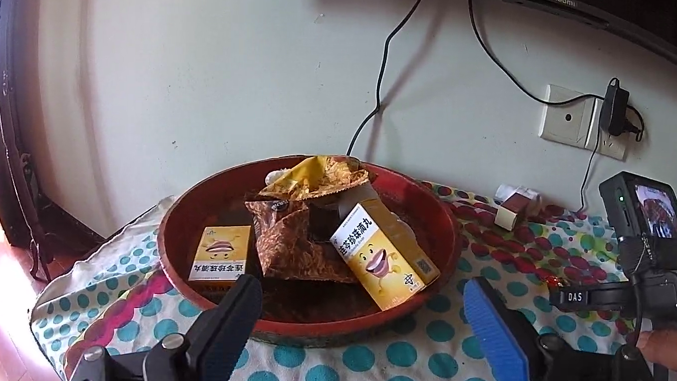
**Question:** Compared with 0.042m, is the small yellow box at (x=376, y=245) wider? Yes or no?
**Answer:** yes

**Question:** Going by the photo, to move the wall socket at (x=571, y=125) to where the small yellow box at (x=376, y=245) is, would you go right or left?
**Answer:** left

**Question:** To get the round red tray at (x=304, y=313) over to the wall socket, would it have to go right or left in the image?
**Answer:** right

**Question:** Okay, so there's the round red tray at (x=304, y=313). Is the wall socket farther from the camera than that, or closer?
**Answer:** farther

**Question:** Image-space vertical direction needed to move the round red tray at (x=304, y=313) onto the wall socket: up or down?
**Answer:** up

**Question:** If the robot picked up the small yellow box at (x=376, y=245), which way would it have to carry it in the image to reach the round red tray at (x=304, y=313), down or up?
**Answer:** down

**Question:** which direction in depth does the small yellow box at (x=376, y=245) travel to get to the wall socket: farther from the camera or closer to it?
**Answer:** farther

